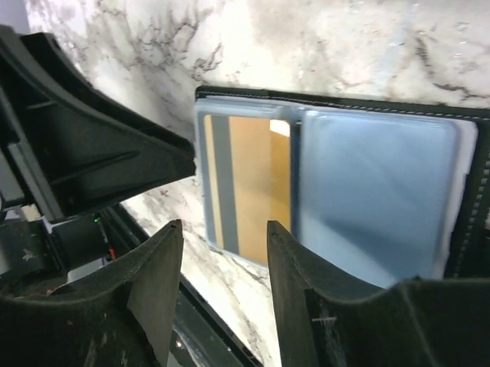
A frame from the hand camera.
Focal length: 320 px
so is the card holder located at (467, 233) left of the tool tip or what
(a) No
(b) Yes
a
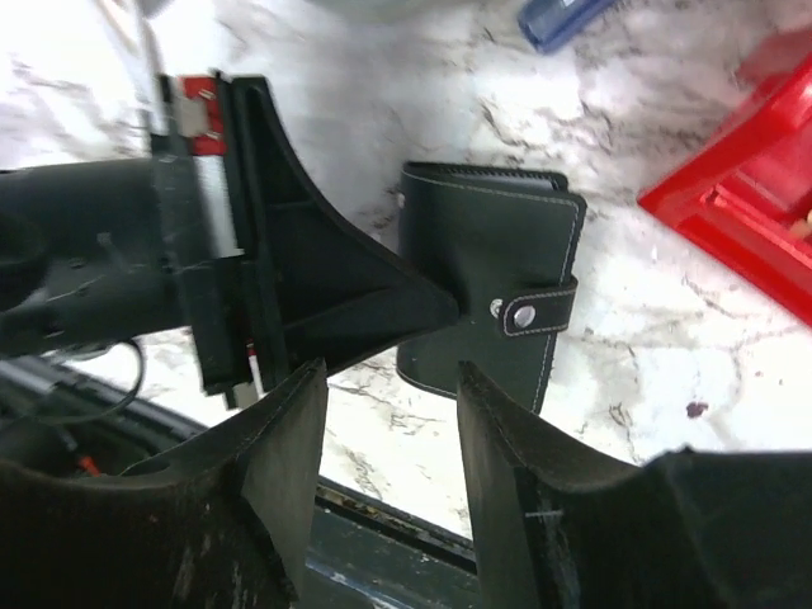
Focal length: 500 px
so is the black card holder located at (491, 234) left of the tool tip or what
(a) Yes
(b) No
b
